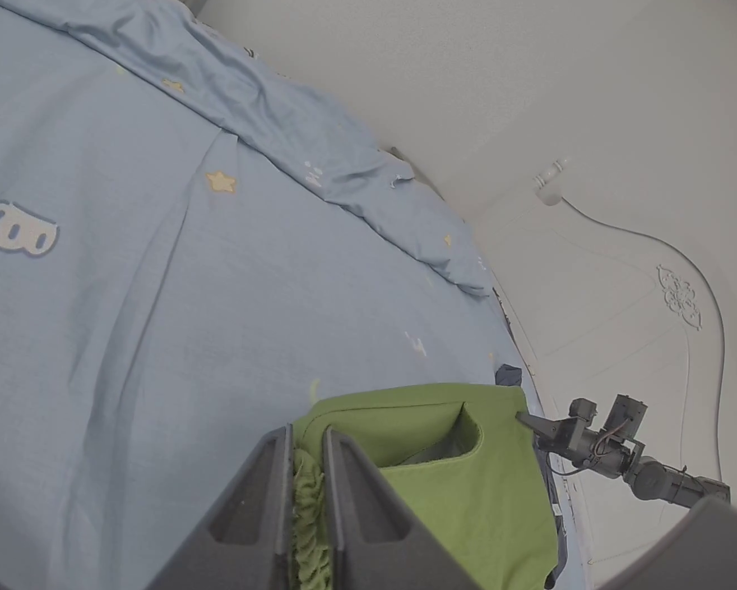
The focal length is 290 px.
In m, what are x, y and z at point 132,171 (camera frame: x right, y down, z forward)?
(-0.184, -0.099, 0.171)

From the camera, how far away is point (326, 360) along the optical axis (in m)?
0.241

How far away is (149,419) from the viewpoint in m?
0.113

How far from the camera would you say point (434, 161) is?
5.175 ft

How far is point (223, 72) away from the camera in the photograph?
303 mm

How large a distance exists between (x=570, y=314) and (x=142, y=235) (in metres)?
1.136

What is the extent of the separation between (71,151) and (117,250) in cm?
10.3

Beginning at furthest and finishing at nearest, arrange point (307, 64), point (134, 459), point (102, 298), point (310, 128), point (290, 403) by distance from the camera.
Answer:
point (307, 64), point (310, 128), point (290, 403), point (102, 298), point (134, 459)

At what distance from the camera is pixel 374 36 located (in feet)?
3.338

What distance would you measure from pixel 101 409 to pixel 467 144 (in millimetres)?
1831

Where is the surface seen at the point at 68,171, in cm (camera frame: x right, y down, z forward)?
(-20.5, -8.7, 12.5)

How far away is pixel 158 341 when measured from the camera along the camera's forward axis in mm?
137

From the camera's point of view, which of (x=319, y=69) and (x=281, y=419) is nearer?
(x=281, y=419)

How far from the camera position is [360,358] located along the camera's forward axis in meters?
0.279

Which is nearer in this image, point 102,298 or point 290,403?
point 102,298

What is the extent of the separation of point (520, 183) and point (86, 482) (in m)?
1.557

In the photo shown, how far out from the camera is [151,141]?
0.202 m

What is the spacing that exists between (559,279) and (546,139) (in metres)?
0.757

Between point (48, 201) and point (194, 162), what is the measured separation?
15.1 centimetres

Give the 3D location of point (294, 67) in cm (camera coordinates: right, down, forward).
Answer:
(-28.3, -100.2, 104.2)

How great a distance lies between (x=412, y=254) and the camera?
58.6cm

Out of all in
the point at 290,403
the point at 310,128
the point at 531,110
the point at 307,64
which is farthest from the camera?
the point at 531,110

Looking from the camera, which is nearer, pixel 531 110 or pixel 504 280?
pixel 504 280
